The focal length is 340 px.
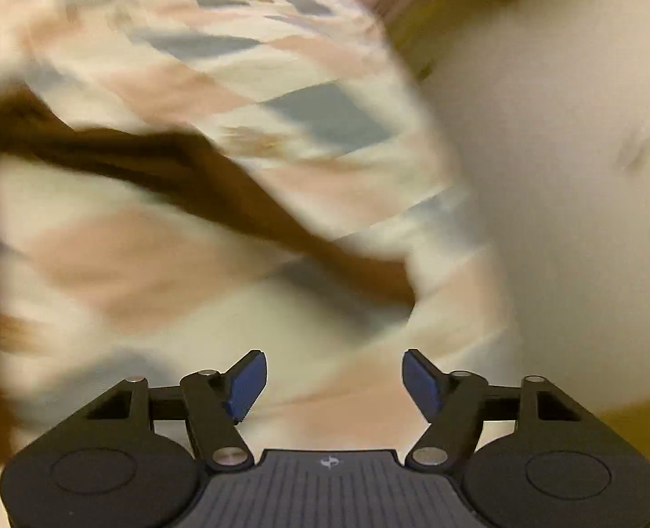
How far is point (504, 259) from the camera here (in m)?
1.393

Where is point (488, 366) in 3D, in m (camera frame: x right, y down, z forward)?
(0.260, 0.161, 0.471)

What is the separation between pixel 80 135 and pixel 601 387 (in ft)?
5.314

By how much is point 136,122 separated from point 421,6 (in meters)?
1.900

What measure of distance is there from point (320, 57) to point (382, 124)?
163 millimetres

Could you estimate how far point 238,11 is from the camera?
56.0 centimetres

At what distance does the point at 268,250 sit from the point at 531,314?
1329mm

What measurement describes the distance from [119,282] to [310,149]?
0.319 meters

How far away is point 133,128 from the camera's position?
1.099ft

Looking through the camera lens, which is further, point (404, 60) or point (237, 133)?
point (404, 60)

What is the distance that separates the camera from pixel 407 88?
65.4 centimetres

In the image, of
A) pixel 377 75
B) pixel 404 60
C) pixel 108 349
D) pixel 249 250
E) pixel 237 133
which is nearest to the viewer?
pixel 108 349

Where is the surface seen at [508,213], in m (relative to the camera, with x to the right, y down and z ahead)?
(0.842, -0.245, 1.370)

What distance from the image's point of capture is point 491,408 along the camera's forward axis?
0.077 meters

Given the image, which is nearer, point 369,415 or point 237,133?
point 369,415

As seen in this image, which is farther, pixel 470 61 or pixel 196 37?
pixel 470 61

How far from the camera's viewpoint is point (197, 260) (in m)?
0.312

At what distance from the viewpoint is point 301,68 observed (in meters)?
0.482

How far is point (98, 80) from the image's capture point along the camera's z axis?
0.325 metres

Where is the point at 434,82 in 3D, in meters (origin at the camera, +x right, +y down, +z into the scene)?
(0.645, -1.101, 1.727)

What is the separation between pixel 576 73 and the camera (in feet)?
3.234

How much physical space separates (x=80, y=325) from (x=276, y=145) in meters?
0.331

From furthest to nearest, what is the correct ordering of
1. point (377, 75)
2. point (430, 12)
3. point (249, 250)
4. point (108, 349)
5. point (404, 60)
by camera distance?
1. point (404, 60)
2. point (430, 12)
3. point (377, 75)
4. point (249, 250)
5. point (108, 349)
